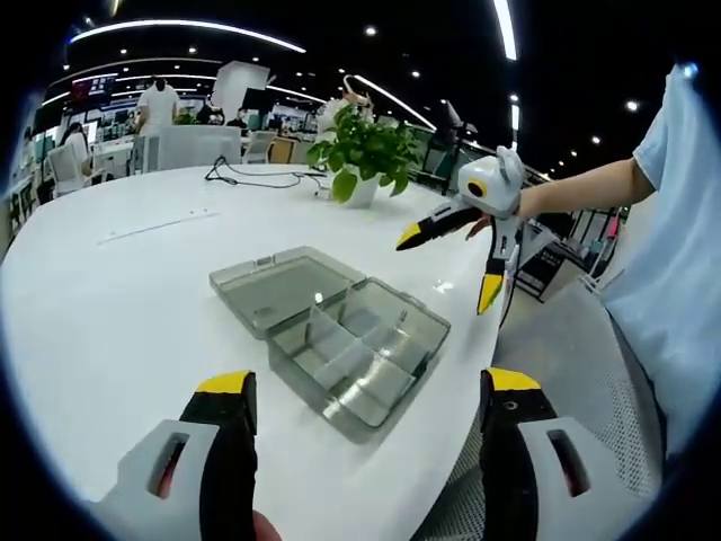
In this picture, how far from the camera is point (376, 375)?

22 cm.

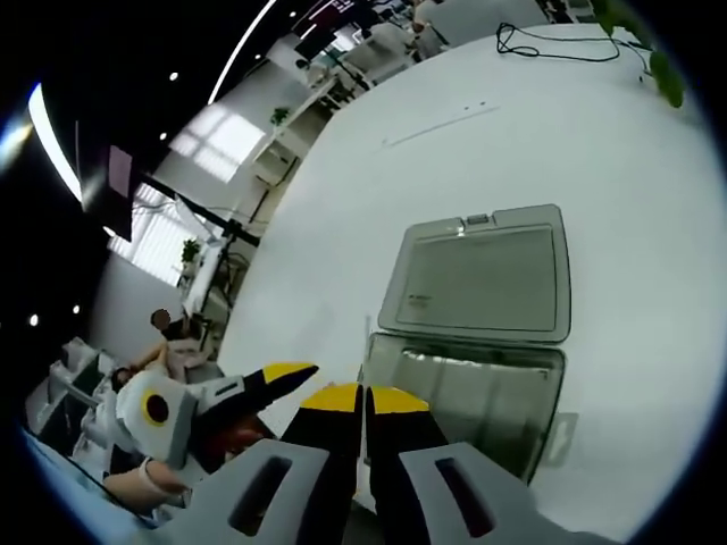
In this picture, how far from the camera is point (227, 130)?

371 cm.

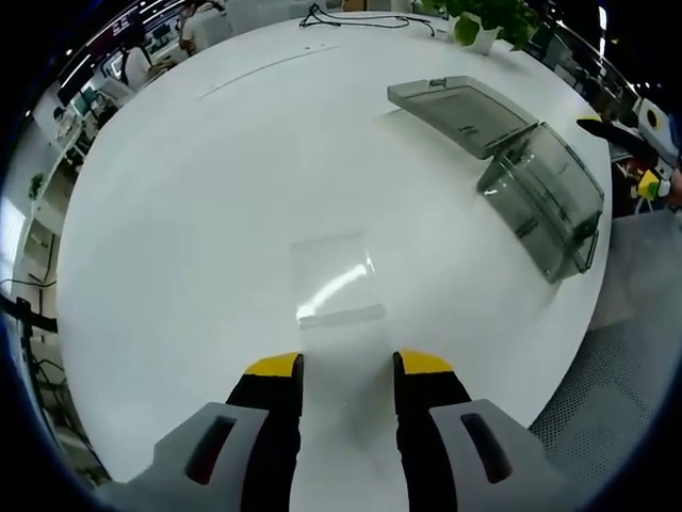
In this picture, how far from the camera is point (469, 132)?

15 cm.

